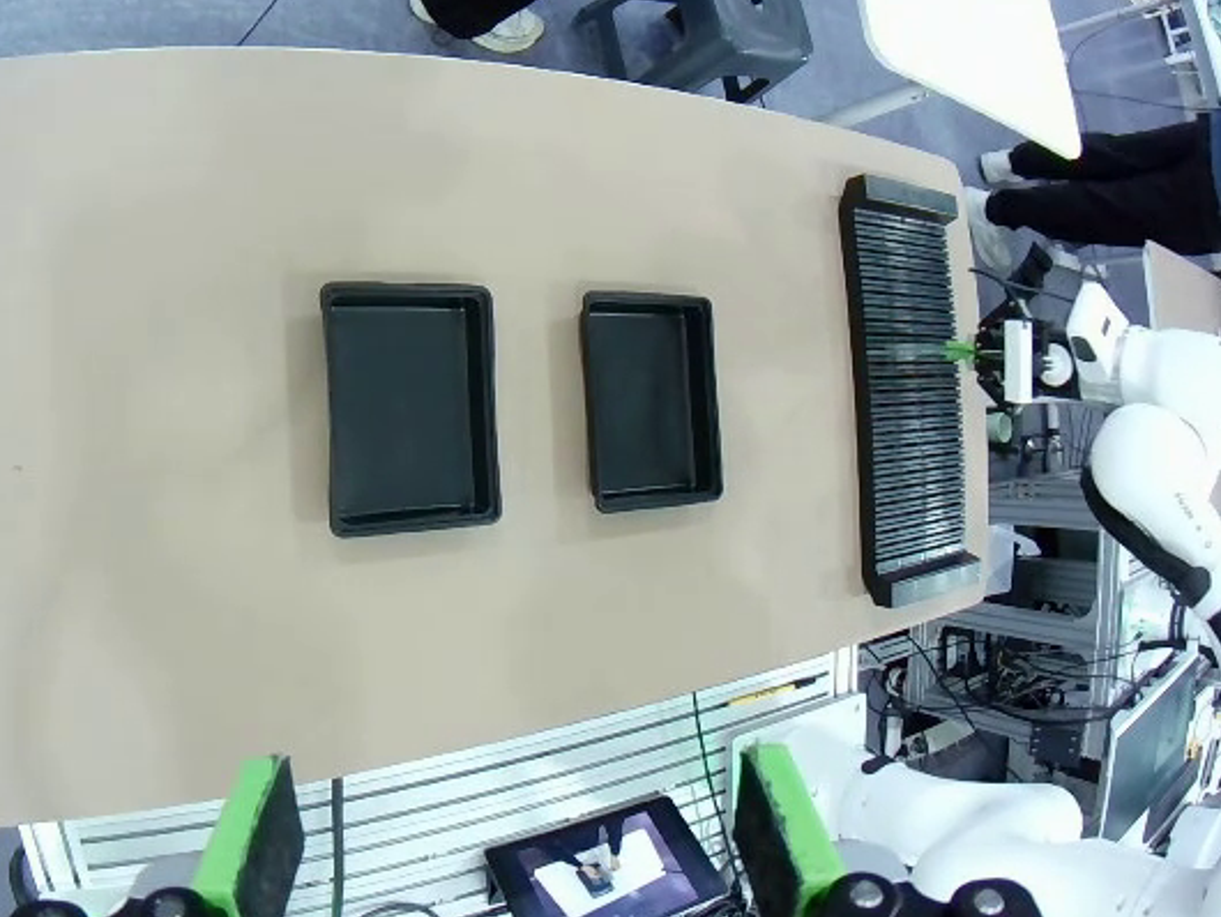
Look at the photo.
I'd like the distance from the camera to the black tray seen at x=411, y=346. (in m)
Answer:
about 0.650 m
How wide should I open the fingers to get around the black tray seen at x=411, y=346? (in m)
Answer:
about 0.128 m
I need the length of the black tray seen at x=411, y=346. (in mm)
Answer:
about 188 mm
